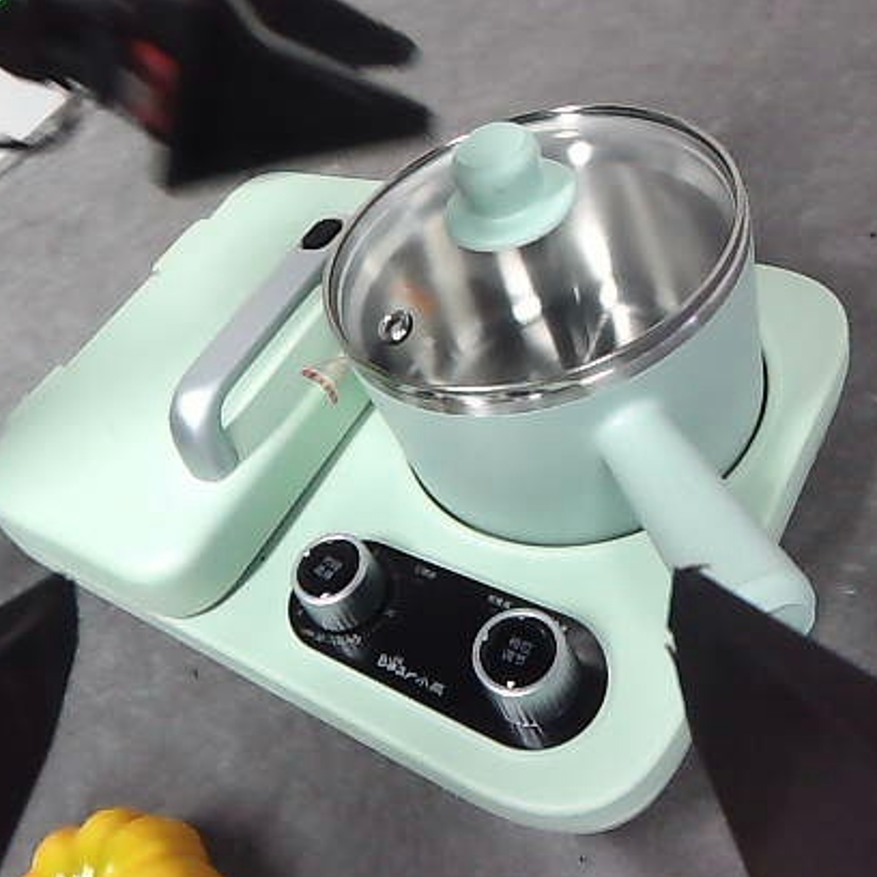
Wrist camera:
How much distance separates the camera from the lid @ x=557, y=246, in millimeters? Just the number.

343

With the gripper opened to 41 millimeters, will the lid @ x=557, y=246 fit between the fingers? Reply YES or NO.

NO

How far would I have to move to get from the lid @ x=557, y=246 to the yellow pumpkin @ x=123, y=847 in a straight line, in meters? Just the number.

0.267

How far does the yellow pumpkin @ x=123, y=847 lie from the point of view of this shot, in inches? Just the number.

13.9

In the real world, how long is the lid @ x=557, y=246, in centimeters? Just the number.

15.2

